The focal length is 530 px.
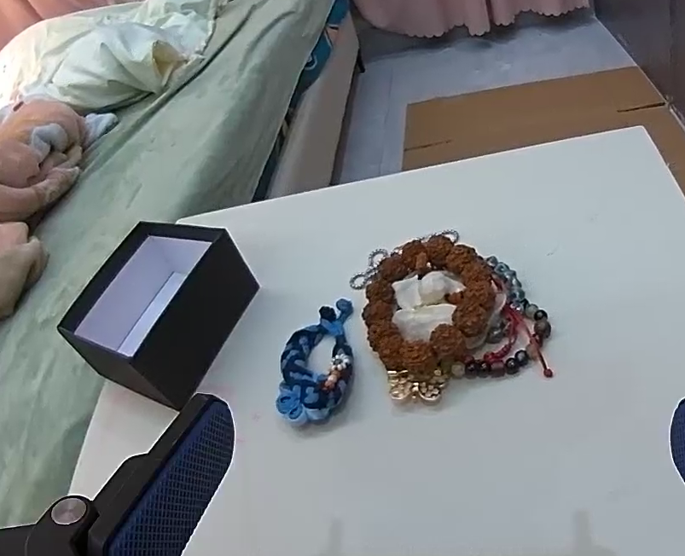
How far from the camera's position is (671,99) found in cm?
101.3

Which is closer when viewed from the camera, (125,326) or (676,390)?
(676,390)

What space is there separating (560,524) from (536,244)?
0.605ft

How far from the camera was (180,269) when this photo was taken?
1.412 feet

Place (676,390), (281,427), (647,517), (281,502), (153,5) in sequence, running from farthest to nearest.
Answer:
1. (153,5)
2. (281,427)
3. (281,502)
4. (676,390)
5. (647,517)

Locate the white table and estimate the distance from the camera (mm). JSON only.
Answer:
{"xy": [612, 482], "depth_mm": 206}

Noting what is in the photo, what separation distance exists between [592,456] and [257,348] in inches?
8.76

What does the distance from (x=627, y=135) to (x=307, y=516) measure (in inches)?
14.03

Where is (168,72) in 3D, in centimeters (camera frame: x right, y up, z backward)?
(-31.3, 34.2, -82.6)

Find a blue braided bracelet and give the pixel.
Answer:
(315, 373)

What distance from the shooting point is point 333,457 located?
27.5 centimetres

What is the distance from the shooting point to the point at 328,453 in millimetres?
278

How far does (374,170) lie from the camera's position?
1.256 metres

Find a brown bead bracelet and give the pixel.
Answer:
(430,304)

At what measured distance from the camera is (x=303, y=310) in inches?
14.24

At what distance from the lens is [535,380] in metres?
0.260

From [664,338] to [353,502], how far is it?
0.185m

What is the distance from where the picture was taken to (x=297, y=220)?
43.7cm

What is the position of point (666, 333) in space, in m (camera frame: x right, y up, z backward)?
(0.171, -0.032, -0.242)

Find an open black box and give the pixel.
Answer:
[159,313]

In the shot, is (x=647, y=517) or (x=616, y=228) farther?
(x=616, y=228)
